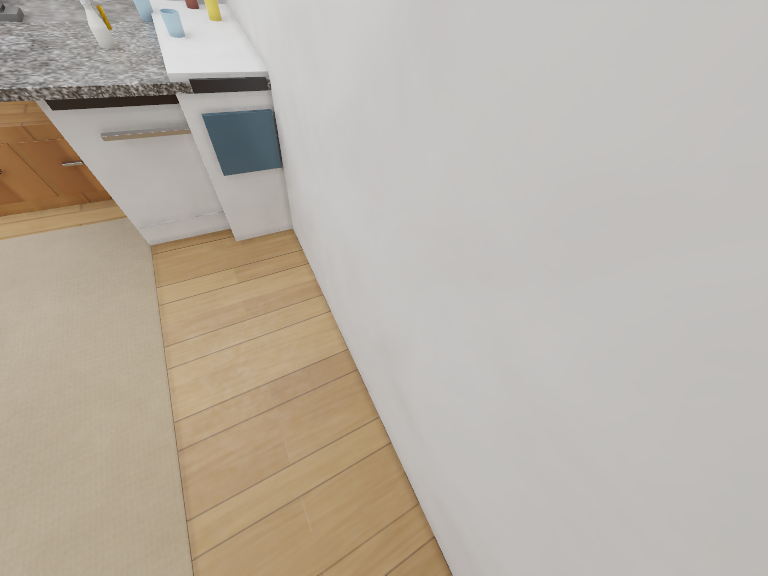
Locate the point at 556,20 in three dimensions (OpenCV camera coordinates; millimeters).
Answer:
(153, -237, 247)

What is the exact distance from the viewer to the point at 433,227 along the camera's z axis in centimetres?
50.4

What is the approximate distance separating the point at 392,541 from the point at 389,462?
27.5cm

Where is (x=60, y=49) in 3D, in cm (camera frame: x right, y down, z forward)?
(-128.9, -95.0, 110.7)

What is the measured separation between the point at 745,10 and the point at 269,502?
1597mm

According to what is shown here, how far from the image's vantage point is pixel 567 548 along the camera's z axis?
1.486ft

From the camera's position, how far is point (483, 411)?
1.793 feet

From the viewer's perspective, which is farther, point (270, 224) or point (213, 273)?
point (270, 224)

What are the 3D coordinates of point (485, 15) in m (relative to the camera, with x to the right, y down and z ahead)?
(0.110, -0.295, 0.301)

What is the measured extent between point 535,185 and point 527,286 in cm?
12.5

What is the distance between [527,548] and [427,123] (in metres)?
0.822

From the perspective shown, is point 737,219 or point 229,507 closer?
point 737,219

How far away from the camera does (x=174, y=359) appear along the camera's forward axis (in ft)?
4.579

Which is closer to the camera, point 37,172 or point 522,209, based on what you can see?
point 522,209

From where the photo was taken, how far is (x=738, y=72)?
6.81 inches

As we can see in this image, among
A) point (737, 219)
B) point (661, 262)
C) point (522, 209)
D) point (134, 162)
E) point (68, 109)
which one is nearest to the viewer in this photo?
point (737, 219)

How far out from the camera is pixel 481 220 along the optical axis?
0.397 m

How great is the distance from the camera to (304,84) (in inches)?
34.09

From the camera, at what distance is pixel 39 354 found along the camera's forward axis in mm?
1310

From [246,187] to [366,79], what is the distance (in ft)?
4.253

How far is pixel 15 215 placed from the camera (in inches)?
67.23

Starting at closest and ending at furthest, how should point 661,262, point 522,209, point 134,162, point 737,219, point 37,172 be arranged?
point 737,219, point 661,262, point 522,209, point 134,162, point 37,172

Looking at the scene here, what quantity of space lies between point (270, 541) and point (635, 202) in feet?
4.962
